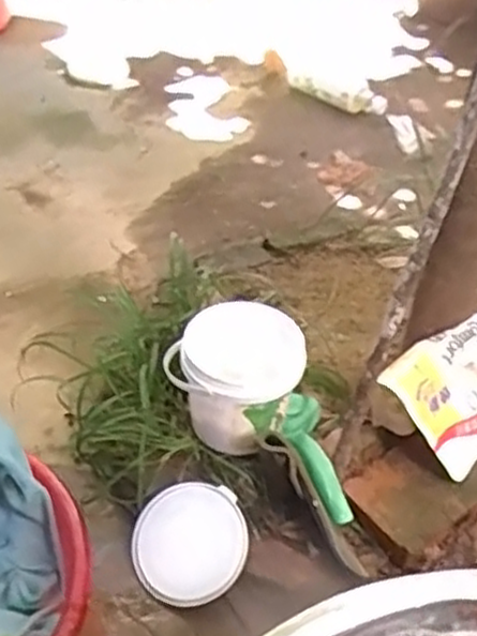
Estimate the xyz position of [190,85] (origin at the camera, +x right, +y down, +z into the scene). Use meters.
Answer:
(-0.095, -0.458, 1.637)

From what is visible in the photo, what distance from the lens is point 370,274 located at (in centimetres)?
117.6

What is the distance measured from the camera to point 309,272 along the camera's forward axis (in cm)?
116.6

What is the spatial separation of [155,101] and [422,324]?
96.5cm

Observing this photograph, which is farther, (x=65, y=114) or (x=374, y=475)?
(x=65, y=114)

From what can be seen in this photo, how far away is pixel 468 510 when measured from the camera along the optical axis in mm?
856

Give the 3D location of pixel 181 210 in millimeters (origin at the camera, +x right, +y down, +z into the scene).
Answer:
(-97, -183, 1401)

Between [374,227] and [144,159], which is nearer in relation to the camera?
[374,227]

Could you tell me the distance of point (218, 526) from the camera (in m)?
0.822

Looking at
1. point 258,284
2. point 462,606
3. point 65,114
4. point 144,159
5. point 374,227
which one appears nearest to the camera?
point 462,606

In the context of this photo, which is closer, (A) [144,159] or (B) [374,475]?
(B) [374,475]

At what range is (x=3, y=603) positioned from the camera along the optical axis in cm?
73.2

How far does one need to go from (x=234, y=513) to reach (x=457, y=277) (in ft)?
1.184

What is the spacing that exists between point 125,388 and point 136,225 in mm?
547

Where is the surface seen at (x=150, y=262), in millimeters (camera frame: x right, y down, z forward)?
(-139, -87, 1295)

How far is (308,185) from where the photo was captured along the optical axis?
1.449 metres

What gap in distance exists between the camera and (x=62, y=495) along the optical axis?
0.776 meters

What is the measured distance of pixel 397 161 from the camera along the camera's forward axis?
1.471 m

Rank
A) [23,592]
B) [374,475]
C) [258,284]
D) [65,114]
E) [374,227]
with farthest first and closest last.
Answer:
1. [65,114]
2. [374,227]
3. [258,284]
4. [374,475]
5. [23,592]

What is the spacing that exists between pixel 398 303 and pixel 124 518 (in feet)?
1.239

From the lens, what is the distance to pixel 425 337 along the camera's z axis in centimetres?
92.5

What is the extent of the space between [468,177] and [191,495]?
434 millimetres

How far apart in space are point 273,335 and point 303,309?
299mm
